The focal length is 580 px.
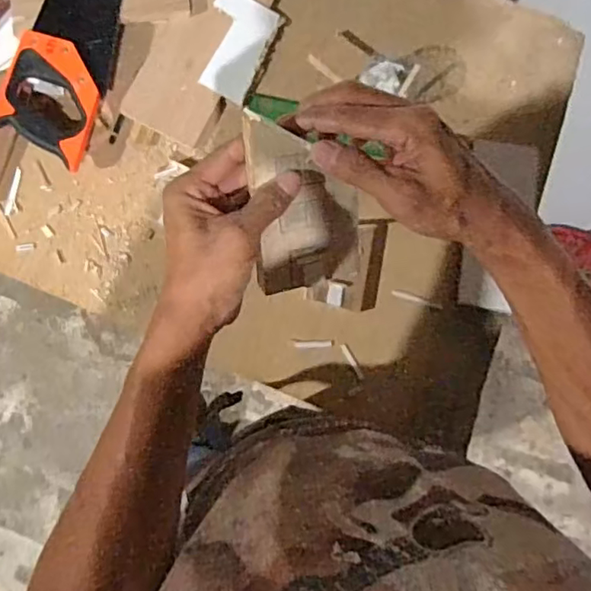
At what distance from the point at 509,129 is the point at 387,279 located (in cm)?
24.6

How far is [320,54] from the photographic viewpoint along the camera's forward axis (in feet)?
2.213

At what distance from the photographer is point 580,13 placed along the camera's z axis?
3.667ft

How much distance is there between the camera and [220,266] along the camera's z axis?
1.186 feet

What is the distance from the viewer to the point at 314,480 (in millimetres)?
405

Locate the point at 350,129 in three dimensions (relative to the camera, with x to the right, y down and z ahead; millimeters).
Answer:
(32, -109, 364)

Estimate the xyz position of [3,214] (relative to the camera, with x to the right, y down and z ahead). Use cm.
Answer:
(-34.7, -9.6, 62.8)

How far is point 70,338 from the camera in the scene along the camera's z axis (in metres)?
1.420

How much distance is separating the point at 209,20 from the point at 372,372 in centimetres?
45.6

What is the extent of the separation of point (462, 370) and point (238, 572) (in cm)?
43.0

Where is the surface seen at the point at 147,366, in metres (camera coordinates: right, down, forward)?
(-0.097, 0.041, 0.368)

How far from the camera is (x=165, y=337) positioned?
1.199ft

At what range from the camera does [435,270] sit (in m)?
0.692

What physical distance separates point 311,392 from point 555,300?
338mm

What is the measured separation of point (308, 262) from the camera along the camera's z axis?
17.14 inches

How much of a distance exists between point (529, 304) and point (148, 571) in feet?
0.927

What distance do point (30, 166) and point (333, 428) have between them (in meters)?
0.451

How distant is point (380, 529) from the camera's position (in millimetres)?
354
